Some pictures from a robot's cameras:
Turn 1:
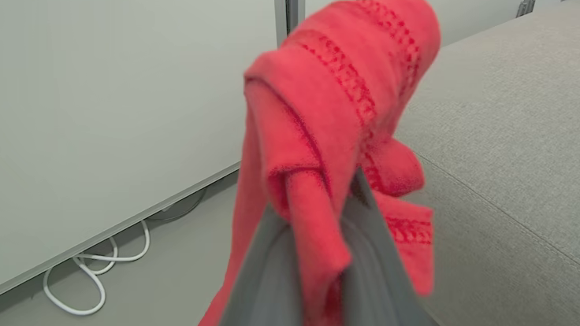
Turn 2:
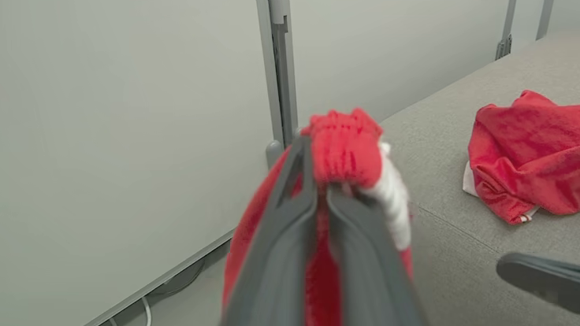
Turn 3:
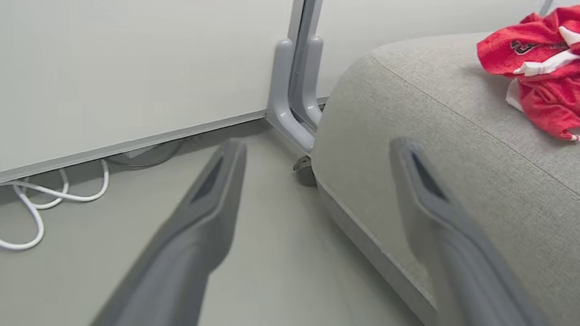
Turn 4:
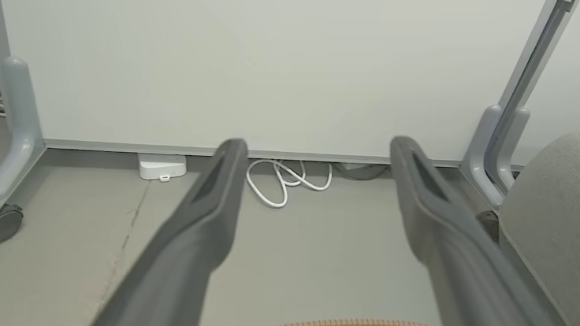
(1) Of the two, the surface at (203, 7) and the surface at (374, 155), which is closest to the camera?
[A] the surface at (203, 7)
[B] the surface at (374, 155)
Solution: A
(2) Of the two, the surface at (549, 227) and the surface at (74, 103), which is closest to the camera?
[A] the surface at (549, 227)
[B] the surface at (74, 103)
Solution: A
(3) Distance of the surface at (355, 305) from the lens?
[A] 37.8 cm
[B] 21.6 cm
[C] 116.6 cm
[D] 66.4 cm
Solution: D
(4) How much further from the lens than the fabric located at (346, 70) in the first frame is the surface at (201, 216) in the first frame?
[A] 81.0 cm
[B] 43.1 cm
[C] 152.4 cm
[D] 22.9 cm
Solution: A
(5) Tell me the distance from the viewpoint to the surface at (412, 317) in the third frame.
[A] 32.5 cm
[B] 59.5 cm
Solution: B
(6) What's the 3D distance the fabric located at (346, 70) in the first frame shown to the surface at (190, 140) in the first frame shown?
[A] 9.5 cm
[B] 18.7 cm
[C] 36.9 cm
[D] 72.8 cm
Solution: D
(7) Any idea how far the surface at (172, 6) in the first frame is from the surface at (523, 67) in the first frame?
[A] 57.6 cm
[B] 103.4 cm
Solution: A
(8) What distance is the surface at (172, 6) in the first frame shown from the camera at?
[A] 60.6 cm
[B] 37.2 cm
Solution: A
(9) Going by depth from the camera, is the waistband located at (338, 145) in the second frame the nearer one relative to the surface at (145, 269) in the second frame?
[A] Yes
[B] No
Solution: A
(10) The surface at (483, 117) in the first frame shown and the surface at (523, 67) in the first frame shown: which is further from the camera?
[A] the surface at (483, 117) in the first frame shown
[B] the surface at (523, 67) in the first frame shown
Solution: B
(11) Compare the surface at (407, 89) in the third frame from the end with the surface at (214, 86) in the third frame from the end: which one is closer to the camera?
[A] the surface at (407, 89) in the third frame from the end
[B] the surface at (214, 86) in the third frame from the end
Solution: B
